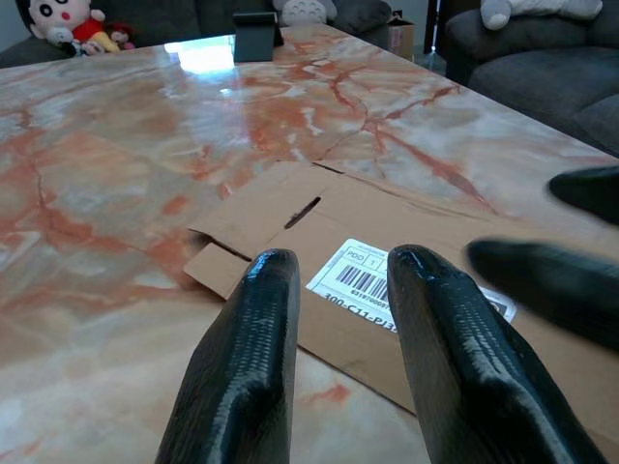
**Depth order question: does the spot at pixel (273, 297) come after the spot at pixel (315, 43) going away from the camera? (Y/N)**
N

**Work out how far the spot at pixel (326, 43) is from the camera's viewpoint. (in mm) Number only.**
698

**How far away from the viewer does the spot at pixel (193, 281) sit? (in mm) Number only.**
237

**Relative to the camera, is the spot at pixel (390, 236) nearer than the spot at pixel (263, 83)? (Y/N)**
Y

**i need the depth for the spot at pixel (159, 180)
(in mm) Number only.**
336

